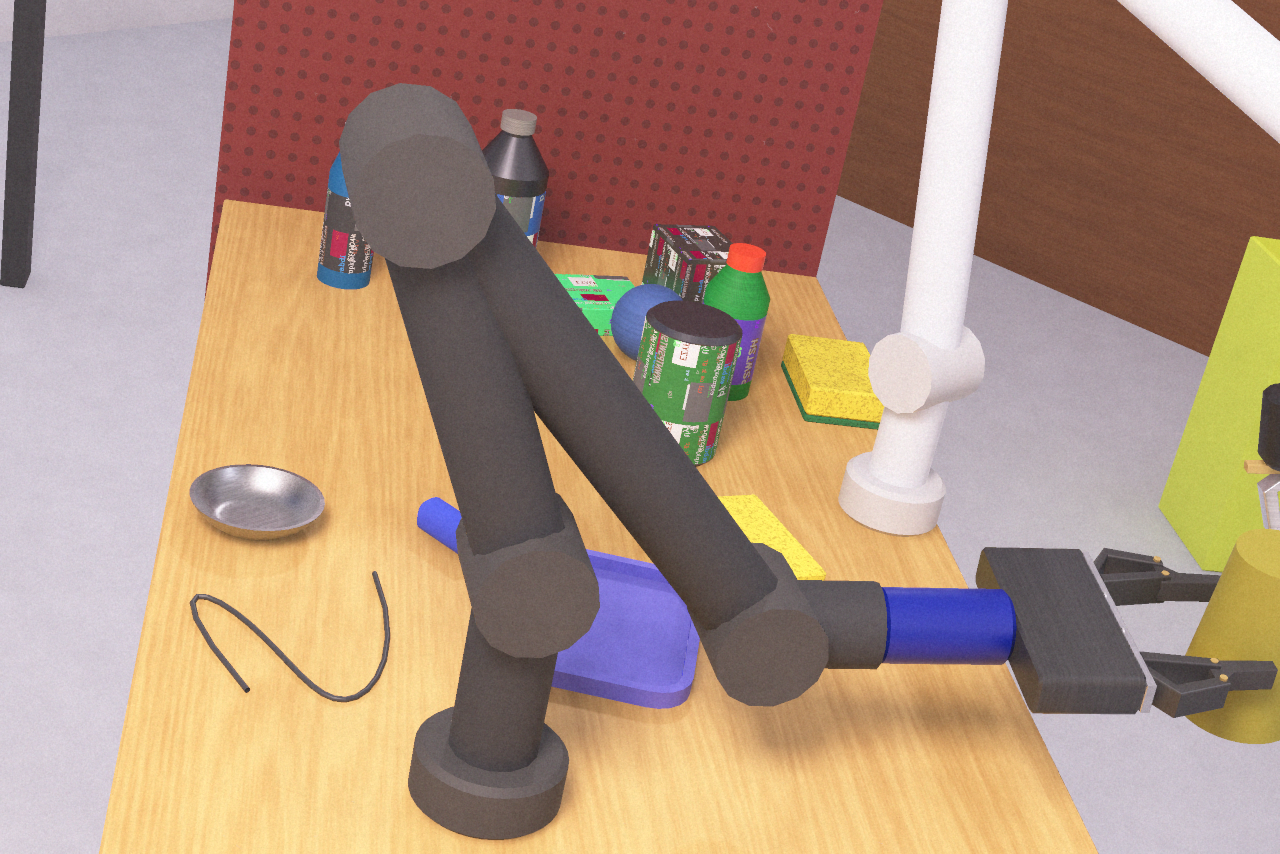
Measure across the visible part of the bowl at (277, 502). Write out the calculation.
True span ~ 8.6 cm
Edge pixels: (193, 502), (324, 502)
Span in the image = 324 - 193 = 131 px
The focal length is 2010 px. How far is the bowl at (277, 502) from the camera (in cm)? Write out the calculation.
Distance from the camera = focal length * true span / span in the image = 2010 * 8.6 / 131 = 132.0 cm
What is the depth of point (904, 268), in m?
4.667
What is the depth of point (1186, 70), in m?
4.396
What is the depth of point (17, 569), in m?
2.863
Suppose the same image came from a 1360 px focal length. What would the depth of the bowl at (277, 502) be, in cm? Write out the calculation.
Distance from the camera = focal length * true span / span in the image = 1360 * 8.6 / 131 = 89.3 cm
